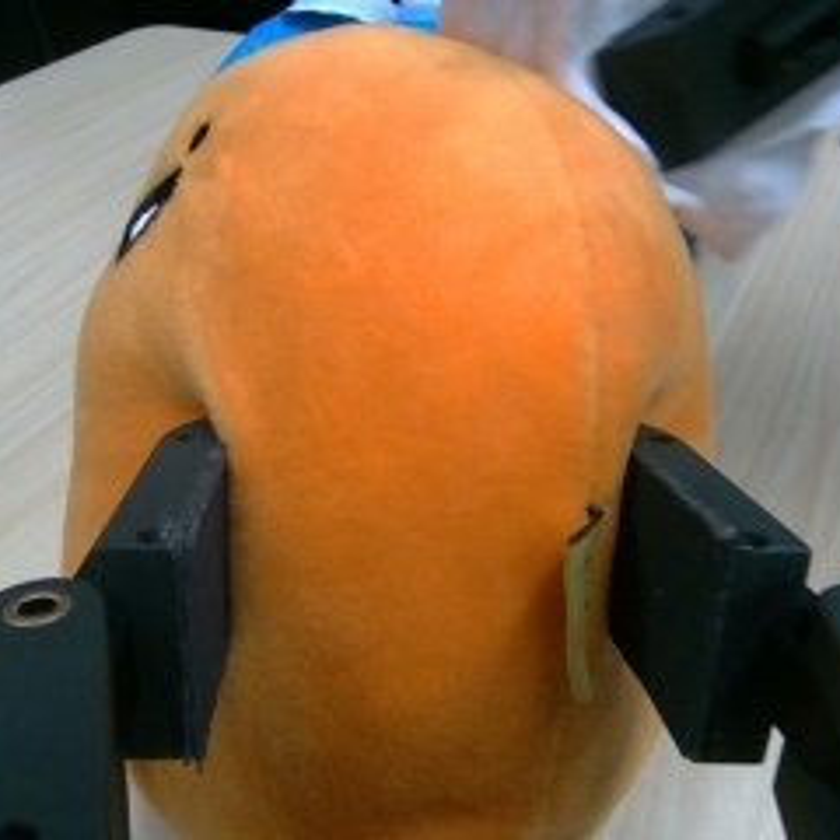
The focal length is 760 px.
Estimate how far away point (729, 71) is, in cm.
11.3
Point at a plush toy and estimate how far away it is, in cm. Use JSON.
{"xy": [393, 292], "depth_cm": 8.1}
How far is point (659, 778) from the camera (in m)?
0.161
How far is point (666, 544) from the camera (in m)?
0.079
